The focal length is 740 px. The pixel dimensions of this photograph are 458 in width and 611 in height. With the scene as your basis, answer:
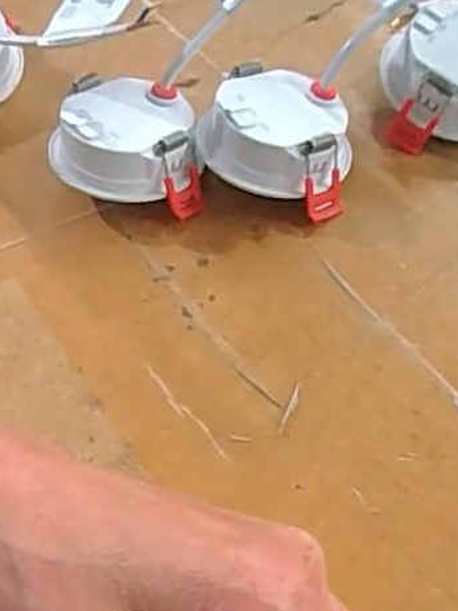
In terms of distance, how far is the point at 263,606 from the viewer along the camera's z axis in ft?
0.482

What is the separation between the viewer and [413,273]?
0.325 meters

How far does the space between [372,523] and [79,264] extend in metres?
0.172

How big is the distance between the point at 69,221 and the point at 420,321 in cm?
16.7

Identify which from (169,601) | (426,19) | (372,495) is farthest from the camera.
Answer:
(426,19)

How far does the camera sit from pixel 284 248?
0.338 metres

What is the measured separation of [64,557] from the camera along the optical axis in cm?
16.2

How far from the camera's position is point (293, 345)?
12.08 inches

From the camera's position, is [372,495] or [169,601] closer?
[169,601]

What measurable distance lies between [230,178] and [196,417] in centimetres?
11.3

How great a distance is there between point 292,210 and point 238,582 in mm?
217

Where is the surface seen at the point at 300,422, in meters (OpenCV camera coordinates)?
(0.028, 0.047, 0.286)

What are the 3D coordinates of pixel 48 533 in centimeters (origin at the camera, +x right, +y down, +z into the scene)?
(-4.2, 5.3, 16.7)

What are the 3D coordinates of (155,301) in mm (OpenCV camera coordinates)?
(-32, -1, 325)

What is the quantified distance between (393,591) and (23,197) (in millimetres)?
247

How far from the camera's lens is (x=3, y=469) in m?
0.184

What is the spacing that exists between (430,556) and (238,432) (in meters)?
0.084

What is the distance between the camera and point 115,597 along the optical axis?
15.4 centimetres

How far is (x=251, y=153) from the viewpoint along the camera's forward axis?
13.07 inches

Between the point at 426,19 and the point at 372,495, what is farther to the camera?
the point at 426,19

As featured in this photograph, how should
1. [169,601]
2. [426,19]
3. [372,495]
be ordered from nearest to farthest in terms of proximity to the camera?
1. [169,601]
2. [372,495]
3. [426,19]

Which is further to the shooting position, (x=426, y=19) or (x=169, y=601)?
(x=426, y=19)

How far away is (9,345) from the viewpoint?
0.314 metres
